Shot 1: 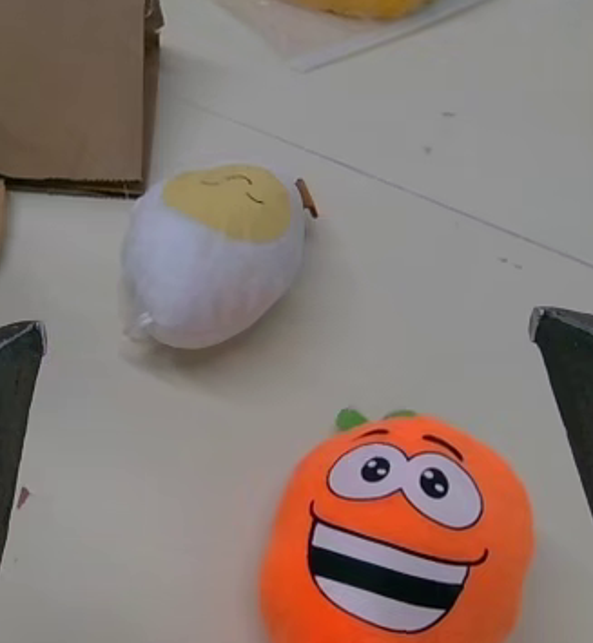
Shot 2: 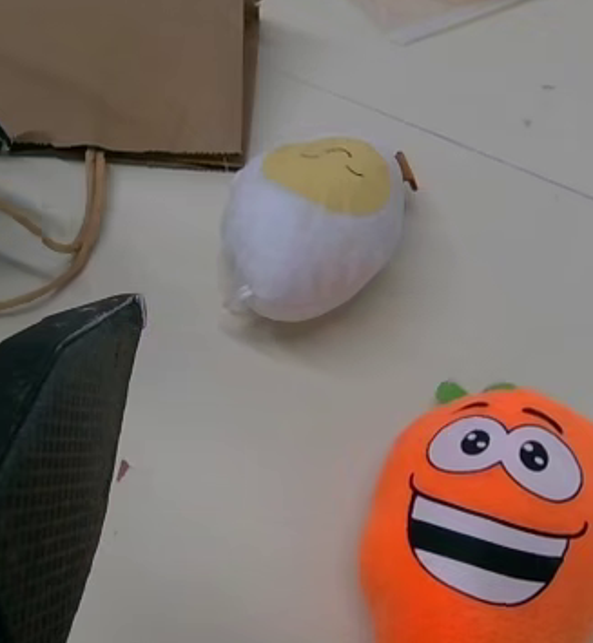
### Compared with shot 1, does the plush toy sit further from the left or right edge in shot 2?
left

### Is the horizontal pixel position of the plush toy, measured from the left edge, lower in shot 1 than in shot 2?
yes

